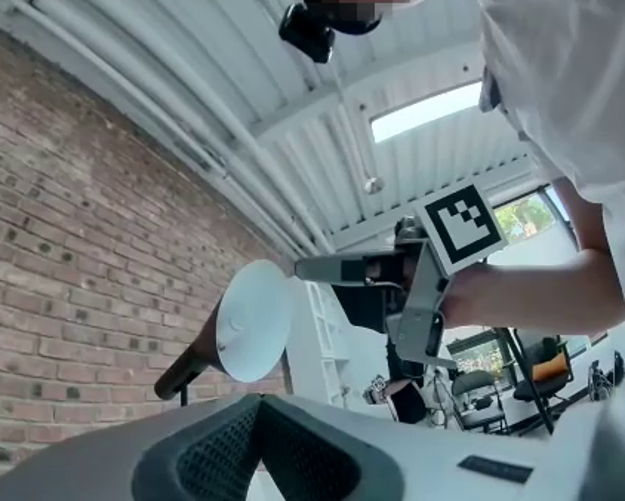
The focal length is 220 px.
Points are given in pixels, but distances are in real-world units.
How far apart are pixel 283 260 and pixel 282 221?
453 millimetres

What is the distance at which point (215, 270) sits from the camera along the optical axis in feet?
3.872

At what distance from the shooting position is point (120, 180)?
755mm

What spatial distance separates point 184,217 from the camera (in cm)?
109.2

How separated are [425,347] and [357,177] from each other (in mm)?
2373

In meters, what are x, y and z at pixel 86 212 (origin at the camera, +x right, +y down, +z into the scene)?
(-0.782, -0.173, 0.553)

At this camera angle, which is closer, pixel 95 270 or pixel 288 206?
pixel 95 270

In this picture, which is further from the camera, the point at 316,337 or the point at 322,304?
the point at 322,304

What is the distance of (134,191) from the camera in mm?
810

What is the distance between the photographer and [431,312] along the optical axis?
0.176 m

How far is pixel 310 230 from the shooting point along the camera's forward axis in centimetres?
231.5

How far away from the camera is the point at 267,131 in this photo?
58.68 inches

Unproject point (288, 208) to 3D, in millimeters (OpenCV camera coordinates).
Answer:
(-219, -395, 2097)

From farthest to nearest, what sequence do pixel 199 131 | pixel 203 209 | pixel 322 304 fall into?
pixel 322 304 > pixel 203 209 > pixel 199 131

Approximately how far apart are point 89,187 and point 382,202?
2.812 meters

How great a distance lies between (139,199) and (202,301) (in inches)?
22.70

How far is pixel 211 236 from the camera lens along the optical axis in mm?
1267

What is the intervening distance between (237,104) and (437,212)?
1.700m

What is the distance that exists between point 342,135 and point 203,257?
1.543 meters

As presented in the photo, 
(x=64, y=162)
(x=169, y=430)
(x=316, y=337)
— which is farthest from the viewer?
(x=316, y=337)

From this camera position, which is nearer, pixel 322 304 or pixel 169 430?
pixel 169 430

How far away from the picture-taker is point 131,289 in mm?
635

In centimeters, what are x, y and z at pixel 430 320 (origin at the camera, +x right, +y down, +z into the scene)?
(9.9, 5.4, 17.7)
